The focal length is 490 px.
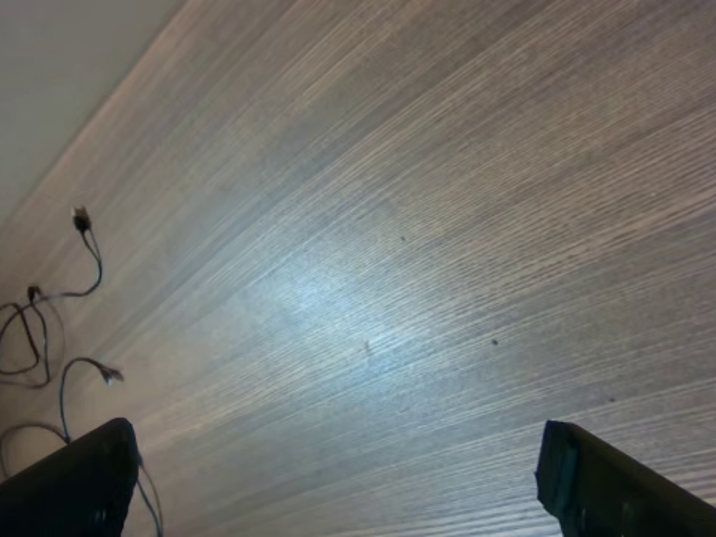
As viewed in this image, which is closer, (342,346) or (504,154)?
(504,154)

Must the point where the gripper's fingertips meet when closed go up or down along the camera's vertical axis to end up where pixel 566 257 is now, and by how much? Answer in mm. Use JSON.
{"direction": "up", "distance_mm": 41}

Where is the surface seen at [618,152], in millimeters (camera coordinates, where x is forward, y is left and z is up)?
(283, -151, 67)

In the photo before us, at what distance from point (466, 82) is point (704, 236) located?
16.9 cm

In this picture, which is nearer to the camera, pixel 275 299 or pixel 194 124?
pixel 275 299

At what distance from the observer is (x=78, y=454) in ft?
0.243

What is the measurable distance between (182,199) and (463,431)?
1.108ft

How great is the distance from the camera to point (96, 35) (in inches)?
17.91

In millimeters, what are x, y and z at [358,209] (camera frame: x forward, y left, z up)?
(373, 0, 45)

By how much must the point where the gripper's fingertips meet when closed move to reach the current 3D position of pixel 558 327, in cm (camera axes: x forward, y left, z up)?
(20.9, -12.7, -0.2)

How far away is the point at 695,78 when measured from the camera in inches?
10.32

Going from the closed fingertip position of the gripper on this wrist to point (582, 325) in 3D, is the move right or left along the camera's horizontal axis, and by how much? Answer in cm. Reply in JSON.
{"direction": "right", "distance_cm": 13.9}

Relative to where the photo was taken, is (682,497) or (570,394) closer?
(682,497)

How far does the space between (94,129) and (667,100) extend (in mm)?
555

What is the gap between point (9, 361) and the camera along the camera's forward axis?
2.263 feet

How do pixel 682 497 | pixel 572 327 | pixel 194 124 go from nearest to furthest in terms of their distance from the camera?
pixel 682 497, pixel 572 327, pixel 194 124

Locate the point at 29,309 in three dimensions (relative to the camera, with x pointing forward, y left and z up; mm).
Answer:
(650, 454, -57)

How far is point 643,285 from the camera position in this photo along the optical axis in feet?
0.917

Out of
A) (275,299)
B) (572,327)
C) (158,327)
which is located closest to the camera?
(572,327)

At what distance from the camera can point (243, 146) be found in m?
0.431

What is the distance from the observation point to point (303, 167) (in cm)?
39.9

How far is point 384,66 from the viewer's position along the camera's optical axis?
356 millimetres

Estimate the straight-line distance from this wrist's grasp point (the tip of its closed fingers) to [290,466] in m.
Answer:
0.360

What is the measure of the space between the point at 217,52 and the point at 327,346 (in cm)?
28.8

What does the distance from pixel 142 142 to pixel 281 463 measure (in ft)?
1.162

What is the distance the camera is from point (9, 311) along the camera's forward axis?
0.679m
